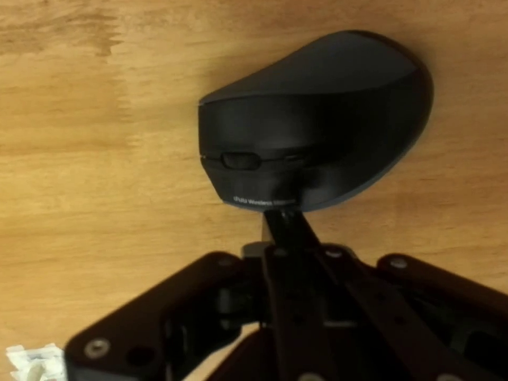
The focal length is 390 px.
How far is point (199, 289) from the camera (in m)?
0.11
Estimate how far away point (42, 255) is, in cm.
23.2
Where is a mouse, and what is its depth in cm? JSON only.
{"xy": [311, 126], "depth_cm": 14.6}
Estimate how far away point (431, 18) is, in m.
0.17
